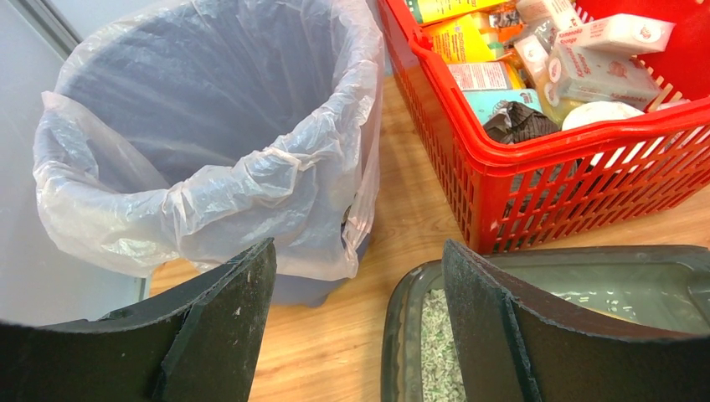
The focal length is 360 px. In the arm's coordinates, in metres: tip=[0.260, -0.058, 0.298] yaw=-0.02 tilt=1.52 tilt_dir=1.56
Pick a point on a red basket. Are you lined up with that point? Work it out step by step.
Red basket: at (531, 193)
Going straight down, the gripper lands at: (402, 365)
Gap right in the image ≈ 0.123 m
Gap up in the image ≈ 0.113 m
Image right, in the arm's axes = (cos(yaw), sin(yaw)) = (cos(-0.02), sin(-0.02)) = (1.000, -0.020)
Image up, in the arm's axes = (-sin(yaw), cos(yaw)) = (0.020, 1.000)
Move = gap right · image right + gap up · image up = 0.123 · (1.000, -0.020) + 0.113 · (0.020, 1.000) = (0.125, 0.111) m
Target = tip + move = (0.260, -0.058) + (0.125, 0.111) = (0.385, 0.053) m
Length of the move = √(0.125² + 0.111²) = 0.167 m
Lined up (within 0.02 m)? 0.167 ≥ 0.02, so no
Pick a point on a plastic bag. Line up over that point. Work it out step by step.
Plastic bag: at (208, 137)
Going straight down, the gripper lands at: (402, 365)
Gap right in the image ≈ -0.193 m
Gap up in the image ≈ 0.222 m
Image right, in the arm's axes = (cos(yaw), sin(yaw)) = (cos(-0.02), sin(-0.02)) = (1.000, -0.020)
Image up, in the arm's axes = (-sin(yaw), cos(yaw)) = (0.020, 1.000)
Move = gap right · image right + gap up · image up = -0.193 · (1.000, -0.020) + 0.222 · (0.020, 1.000) = (-0.189, 0.226) m
Target = tip + move = (0.260, -0.058) + (-0.189, 0.226) = (0.071, 0.168) m
Length of the move = √((-0.189)² + 0.226²) = 0.295 m
Already lined up (within 0.02 m)? 0.295 ≥ 0.02, so no
